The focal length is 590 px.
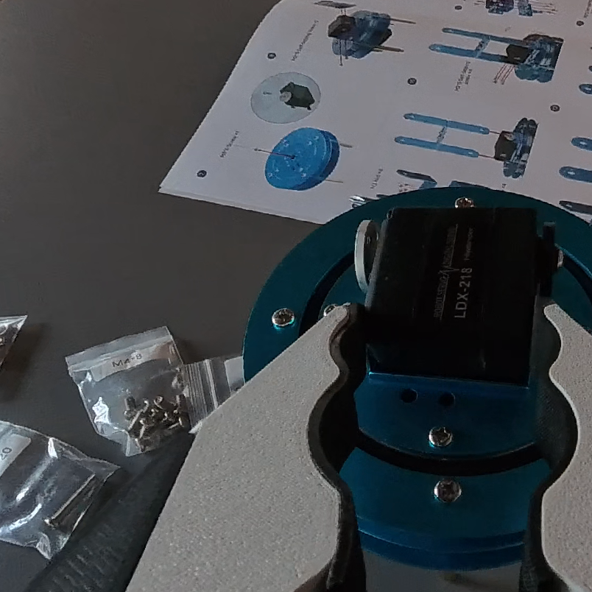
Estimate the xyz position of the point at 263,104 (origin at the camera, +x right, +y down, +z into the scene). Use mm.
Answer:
(-12, -108, 377)

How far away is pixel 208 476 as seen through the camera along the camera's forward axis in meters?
0.089

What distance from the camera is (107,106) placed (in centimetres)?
41.5

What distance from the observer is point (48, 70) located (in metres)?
0.453

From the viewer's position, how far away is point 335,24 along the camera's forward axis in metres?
0.403

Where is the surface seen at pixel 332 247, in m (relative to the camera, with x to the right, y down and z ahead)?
(0.014, -0.014, 0.191)

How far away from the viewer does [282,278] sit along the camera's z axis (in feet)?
0.614

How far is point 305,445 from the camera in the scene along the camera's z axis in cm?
9.1

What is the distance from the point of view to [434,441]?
0.139 meters

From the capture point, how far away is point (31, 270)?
330mm

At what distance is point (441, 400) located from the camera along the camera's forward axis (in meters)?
0.147
